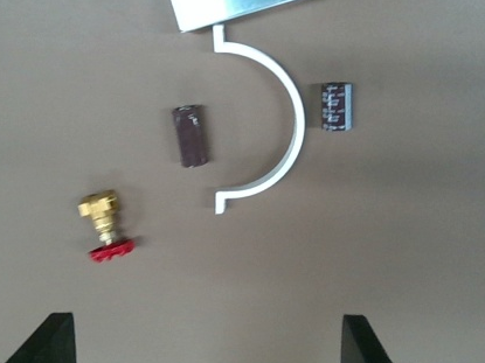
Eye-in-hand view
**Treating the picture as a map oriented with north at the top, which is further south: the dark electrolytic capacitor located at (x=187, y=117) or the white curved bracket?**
the white curved bracket

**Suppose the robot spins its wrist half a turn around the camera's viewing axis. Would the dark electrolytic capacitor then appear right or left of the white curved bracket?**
right

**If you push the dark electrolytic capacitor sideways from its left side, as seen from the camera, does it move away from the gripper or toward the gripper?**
toward the gripper

